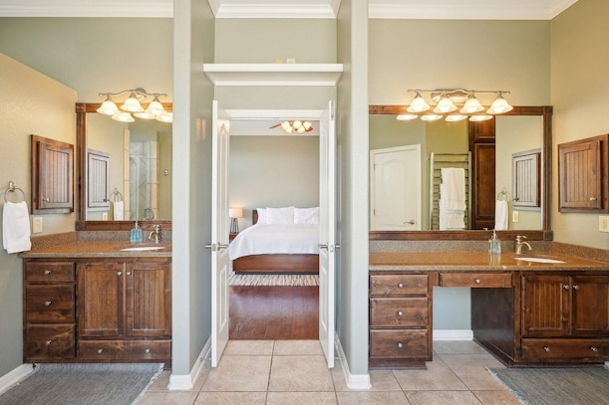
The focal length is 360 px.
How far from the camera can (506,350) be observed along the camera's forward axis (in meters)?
2.89

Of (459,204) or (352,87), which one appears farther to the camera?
(459,204)

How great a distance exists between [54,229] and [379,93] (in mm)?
3120

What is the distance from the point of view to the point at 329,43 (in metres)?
3.35

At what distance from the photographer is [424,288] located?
8.97ft

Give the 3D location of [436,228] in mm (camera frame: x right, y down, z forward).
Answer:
(1217, 240, 3356)

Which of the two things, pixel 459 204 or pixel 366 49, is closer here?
pixel 366 49

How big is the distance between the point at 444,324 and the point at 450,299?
255 millimetres

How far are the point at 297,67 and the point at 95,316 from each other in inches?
99.1

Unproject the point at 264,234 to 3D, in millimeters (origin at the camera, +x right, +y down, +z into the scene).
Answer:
(-697, 557, 6294)

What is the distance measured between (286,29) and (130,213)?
2.26m

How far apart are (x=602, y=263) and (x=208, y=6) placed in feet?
12.5

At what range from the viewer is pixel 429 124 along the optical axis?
3377 mm

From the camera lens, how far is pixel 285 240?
6.16 m

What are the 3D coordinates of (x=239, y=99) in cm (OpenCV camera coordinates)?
(-59, -95, 330)

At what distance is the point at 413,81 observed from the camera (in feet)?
11.1

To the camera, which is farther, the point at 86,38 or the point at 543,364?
the point at 86,38

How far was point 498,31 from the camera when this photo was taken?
11.1 ft

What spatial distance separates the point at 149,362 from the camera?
2755mm

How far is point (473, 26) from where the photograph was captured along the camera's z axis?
3389mm

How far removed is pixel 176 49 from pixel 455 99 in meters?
2.43
